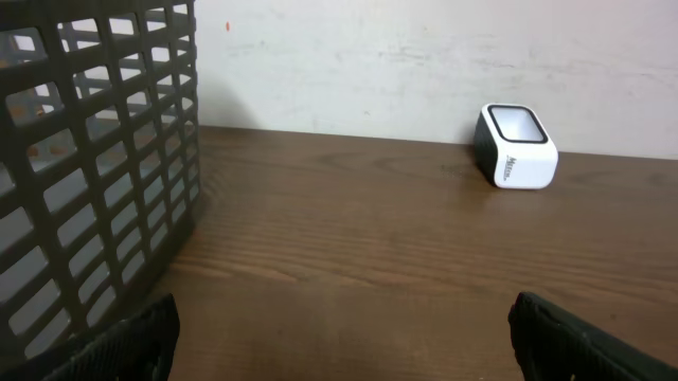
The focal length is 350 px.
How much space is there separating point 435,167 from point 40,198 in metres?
0.47

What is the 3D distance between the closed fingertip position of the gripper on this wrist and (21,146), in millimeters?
155

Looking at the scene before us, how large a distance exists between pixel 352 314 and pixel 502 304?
0.14 meters

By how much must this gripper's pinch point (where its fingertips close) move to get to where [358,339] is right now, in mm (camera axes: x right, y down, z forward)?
(15, 84, 178)

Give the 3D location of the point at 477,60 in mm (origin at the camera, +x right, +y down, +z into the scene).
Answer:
(213, -205, 537)

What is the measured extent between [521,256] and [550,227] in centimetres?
8.2

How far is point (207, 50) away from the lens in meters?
0.54

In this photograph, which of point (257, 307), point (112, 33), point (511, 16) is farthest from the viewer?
point (511, 16)

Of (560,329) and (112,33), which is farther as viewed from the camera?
(112,33)

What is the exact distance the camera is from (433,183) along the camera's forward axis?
1.593ft

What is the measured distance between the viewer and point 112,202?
8.52 inches

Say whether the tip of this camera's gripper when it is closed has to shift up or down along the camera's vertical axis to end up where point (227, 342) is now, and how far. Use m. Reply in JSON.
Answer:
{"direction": "down", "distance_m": 0.082}

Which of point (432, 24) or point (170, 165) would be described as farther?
point (432, 24)

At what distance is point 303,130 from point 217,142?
0.474ft

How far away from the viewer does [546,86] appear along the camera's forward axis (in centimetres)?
55.5

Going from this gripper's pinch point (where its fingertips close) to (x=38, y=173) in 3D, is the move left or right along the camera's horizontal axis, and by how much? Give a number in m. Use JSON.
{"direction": "left", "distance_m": 0.139}

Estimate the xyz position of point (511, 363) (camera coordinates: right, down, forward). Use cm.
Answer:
(13.2, 13.4, 26.4)

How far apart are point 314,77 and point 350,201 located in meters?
0.24

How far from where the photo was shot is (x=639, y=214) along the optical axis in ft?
1.48

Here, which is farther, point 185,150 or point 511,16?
point 511,16

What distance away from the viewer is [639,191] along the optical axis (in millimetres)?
508

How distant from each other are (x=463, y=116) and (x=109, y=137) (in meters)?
0.52

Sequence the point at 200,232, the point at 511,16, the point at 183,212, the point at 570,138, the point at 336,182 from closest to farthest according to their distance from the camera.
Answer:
1. the point at 183,212
2. the point at 200,232
3. the point at 336,182
4. the point at 511,16
5. the point at 570,138

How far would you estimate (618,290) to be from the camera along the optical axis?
0.34 metres

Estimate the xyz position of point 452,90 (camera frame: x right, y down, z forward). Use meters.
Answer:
(0.182, -0.165, 0.561)

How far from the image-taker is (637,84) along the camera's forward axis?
551 millimetres

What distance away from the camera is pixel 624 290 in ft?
1.10
